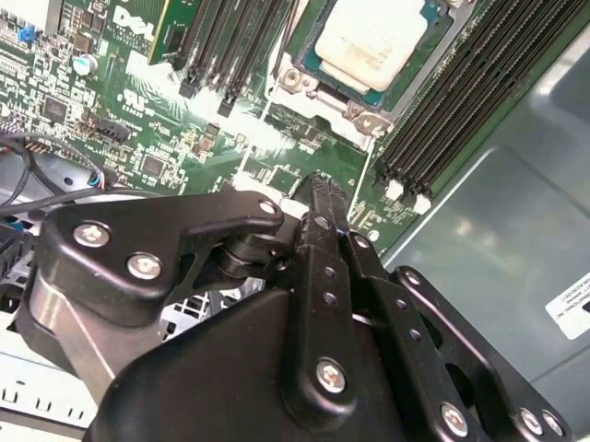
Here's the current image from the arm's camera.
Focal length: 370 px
the cpu cover at (343, 100) / pixel (121, 276) distance = 15.7 centimeters.
direct distance pixel (502, 110)–pixel (343, 67) = 9.3 centimeters.
front-most of pixel (435, 326), pixel (502, 110) = Pixel (435, 326).
depth excess of the cpu cover at (343, 100) over pixel (121, 276) = 12.7 centimeters.
Euclidean pixel (495, 362)–pixel (459, 200) = 13.5 centimeters.
depth order pixel (459, 200) vs pixel (495, 362) - farther = Pixel (459, 200).
distance from camera to pixel (418, 114) = 19.8 centimeters.
3D distance between pixel (418, 114) and pixel (435, 326) = 13.1 centimeters.
